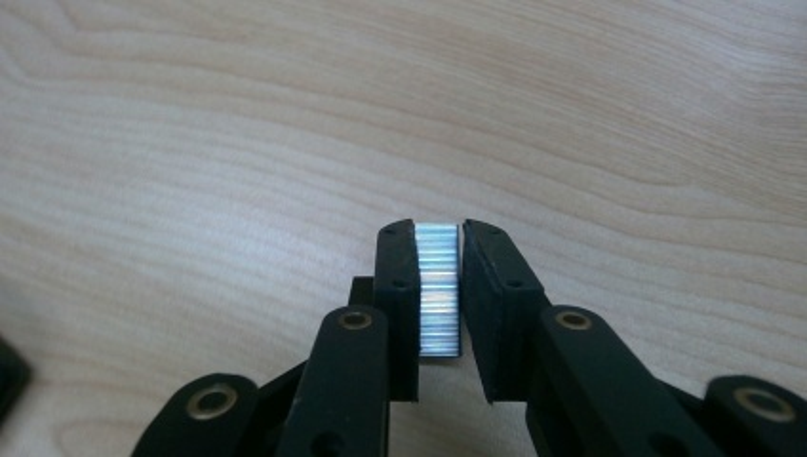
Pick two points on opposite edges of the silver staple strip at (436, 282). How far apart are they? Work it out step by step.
Real size ≈ 3.2 cm
Opposite edges: (436, 223), (438, 356)
Apparent size = √((438 − 436)² + (356 − 223)²) = 133 px
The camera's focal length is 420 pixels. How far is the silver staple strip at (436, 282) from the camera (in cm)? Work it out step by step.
Depth = focal length × real size ÷ apparent size = 420 × 3.2 ÷ 133 = 10.1 cm
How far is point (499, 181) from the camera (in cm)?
13.0
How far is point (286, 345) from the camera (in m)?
0.115
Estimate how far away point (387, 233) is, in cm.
9.6
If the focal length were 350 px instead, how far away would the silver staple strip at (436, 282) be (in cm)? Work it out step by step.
Depth = focal length × real size ÷ apparent size = 350 × 3.2 ÷ 133 = 8.4 cm
